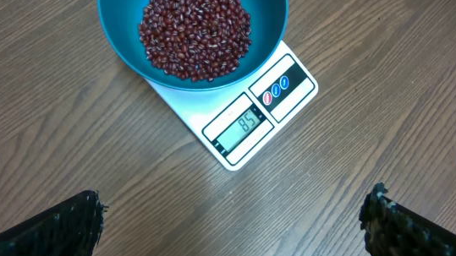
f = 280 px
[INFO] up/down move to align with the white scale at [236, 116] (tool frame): down: 0.073 m
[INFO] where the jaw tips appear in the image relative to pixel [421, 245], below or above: above
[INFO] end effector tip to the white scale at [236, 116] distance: 0.220 m
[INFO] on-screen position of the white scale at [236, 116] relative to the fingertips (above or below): above
